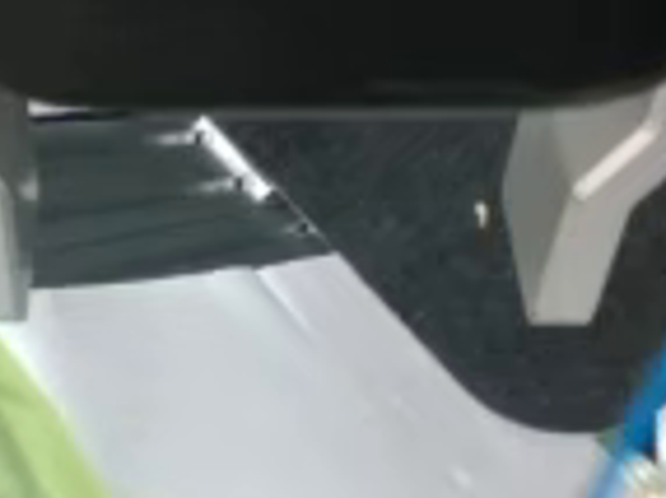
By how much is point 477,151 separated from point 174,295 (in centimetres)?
20.5

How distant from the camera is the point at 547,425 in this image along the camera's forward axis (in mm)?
650

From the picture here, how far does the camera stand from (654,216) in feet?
2.099

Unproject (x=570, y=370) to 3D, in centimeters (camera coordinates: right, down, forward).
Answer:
(10.5, 5.4, 65.0)

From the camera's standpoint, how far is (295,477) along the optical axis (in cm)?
47.2

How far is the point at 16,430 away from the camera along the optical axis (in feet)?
1.212

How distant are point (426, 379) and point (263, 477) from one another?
17.4cm

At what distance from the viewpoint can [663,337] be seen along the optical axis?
0.648 m

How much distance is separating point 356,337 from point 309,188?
0.095 metres

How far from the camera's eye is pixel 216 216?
1.974 ft

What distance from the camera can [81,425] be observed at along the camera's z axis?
39.2cm

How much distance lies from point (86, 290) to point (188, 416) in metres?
0.051

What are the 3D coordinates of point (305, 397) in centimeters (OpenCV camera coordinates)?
(-1.0, 5.4, 52.0)

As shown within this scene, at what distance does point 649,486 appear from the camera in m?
0.716

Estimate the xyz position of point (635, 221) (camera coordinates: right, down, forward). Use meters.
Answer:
(0.132, -0.013, 0.642)

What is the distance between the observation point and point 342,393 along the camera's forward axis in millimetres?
547
